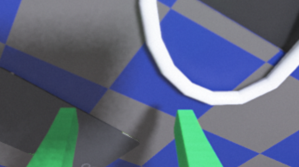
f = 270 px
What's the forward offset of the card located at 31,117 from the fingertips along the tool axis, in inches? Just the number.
0.9
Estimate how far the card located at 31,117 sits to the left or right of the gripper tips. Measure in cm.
4.9 left
